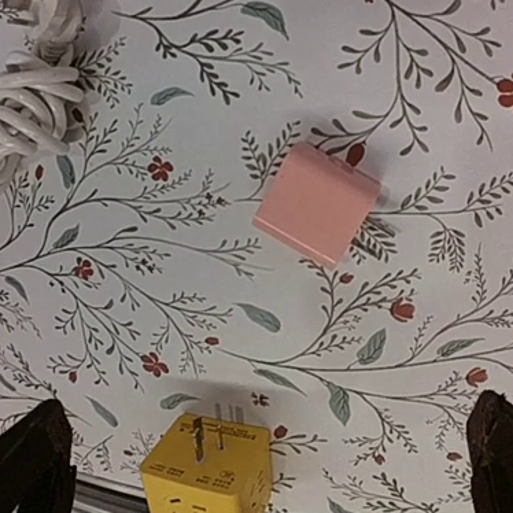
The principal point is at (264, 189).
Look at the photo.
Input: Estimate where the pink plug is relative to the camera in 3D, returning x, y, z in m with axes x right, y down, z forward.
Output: 0.021, 0.008, 0.195
